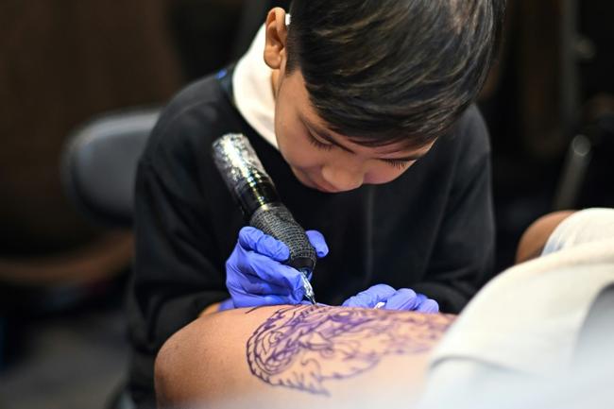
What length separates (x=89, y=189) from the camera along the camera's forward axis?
1.22m

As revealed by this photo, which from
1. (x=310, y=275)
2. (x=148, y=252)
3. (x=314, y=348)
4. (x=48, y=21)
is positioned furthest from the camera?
(x=48, y=21)

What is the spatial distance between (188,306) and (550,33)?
4.69ft

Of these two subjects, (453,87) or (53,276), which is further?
(53,276)

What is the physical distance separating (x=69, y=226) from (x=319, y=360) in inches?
66.2

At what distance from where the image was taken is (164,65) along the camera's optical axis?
2117 millimetres

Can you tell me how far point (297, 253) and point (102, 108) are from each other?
57.6 inches

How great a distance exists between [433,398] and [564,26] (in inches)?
63.2

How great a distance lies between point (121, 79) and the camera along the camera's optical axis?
6.84 feet

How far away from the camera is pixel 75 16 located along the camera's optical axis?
6.52 ft

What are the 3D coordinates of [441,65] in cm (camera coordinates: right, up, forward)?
(11, 11, 65)

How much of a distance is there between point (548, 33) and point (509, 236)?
0.55 metres

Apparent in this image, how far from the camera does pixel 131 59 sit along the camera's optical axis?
208 cm

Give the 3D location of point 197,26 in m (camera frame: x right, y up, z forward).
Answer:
(-0.31, 0.51, 2.33)

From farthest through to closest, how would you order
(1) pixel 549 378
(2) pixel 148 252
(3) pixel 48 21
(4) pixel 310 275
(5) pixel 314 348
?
(3) pixel 48 21
(2) pixel 148 252
(4) pixel 310 275
(5) pixel 314 348
(1) pixel 549 378

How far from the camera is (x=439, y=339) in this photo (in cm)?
54

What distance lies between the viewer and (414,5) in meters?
0.64

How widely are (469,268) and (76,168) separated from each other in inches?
23.9

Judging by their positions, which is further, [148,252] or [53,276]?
[53,276]

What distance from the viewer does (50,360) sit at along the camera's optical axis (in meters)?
2.03

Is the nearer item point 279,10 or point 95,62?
point 279,10

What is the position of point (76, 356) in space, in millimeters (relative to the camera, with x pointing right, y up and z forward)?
(-581, -384, 2049)

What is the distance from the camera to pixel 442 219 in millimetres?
995
